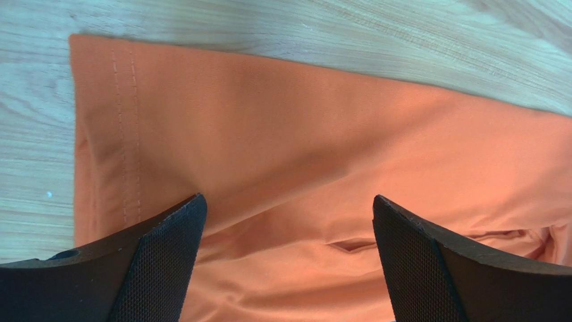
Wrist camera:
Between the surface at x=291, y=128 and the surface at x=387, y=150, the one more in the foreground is the surface at x=291, y=128.
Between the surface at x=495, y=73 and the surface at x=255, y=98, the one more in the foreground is the surface at x=255, y=98.
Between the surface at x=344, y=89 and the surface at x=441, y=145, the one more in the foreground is the surface at x=344, y=89.
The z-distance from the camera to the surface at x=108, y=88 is 11.8 centimeters.
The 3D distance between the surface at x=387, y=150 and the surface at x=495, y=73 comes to 9.2 centimeters.
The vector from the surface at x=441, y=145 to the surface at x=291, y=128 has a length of 11.3 centimeters.
